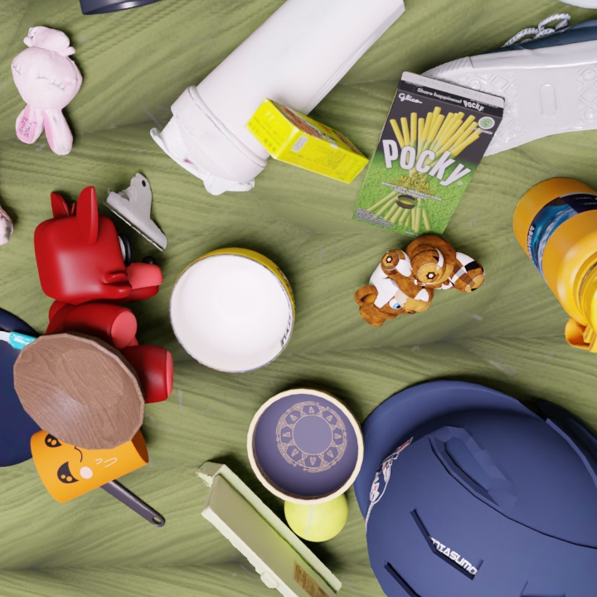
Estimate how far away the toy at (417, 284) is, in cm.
68.5
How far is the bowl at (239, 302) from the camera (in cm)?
72.1
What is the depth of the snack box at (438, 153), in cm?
63.4
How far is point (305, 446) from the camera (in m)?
0.73
